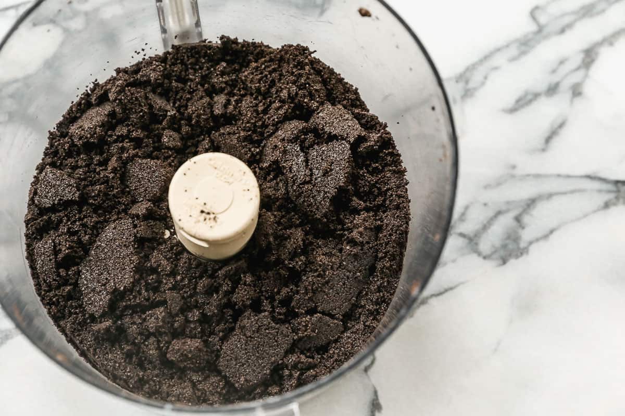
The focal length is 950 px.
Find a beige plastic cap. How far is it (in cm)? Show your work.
Position in the image: (214, 205)
Opposite edges: (213, 153), (215, 259)
Size in the image = √((215 - 213)² + (259 - 153)²) = 106 px
Real size ≈ 4.6 cm
Distance from the camera = focal length × real size / size in the image = 950 × 4.6 / 106 = 41.2 cm
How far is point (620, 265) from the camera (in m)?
0.505
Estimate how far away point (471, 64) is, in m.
0.518
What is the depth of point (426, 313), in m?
0.485
